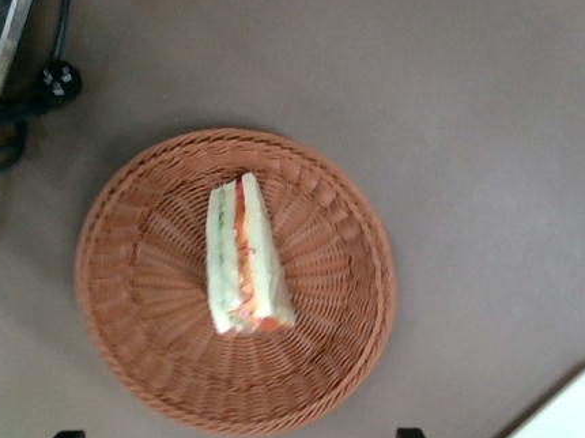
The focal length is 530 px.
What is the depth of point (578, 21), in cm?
47.2
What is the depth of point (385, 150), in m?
0.50
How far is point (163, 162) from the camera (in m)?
0.46
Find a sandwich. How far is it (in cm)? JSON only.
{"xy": [244, 256], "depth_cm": 43.5}
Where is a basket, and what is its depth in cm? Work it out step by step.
Location: (142, 338)
Opposite edges: (122, 168), (349, 395)
Span in pixels = √((349 - 122)² + (395 - 168)²) = 321 px
True span ≈ 29.4 cm
Distance from the camera = focal length · true span / span in pixels = 530 · 29.4 / 321 = 48.5 cm
